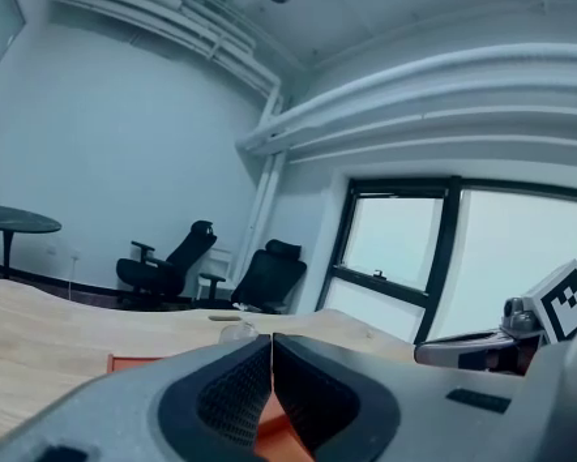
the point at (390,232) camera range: 1.58 m
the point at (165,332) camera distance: 0.39 m
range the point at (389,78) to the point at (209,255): 2.17 m
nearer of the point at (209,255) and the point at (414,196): The point at (414,196)
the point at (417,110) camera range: 1.03 m
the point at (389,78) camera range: 0.89 m
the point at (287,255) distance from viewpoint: 1.75 m
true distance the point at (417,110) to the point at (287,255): 1.45 m
